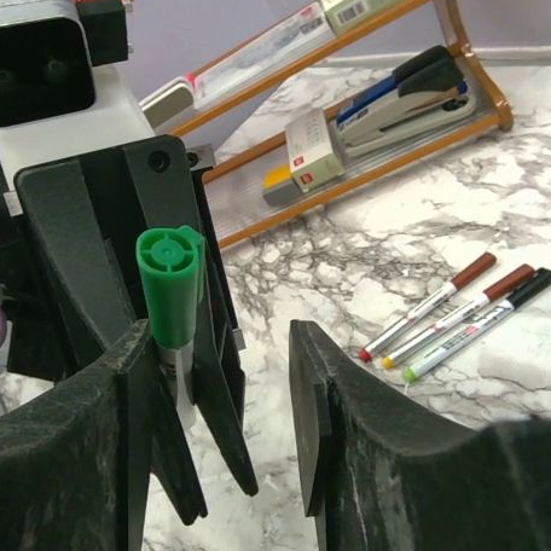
To keep a tool well away from the green cap at (169, 248), on which side of the stapler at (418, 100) should it wait, left or right in the image?
a) right b) left
a
If someone looked at this image through the back of the sheet, on which side of the stapler would they see the green cap at (169, 248), left or right?
a) left b) right
b
Would the green cap at (169, 248) need a longer hook than the stapler to pull it in to the camera?
a) no b) yes
a
